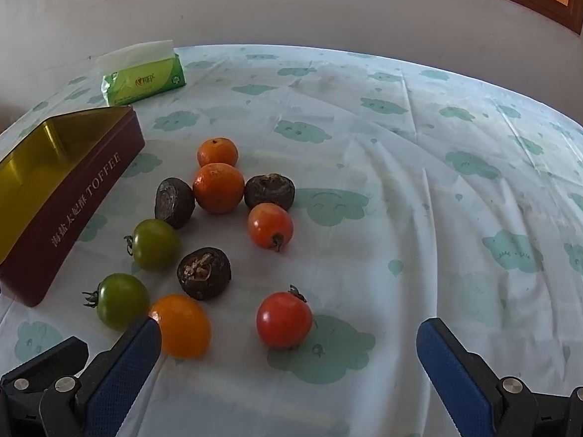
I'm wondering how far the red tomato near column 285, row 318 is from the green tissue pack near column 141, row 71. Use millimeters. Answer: Estimated: 441 millimeters.
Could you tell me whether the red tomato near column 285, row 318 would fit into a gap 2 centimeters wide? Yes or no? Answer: No.
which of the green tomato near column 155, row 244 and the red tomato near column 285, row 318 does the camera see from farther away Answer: The green tomato is farther.
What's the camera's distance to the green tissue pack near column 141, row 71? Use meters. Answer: Estimated at 0.394 meters.
